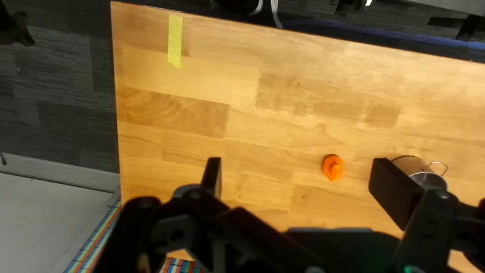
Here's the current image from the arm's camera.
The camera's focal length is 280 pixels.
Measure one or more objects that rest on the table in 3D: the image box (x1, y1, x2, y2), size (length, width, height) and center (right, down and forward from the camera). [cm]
- orange rubber duck: [322, 154, 343, 181]; [4.5, 3.5, 2.7]; [18.0, 5.9, 55.7] cm

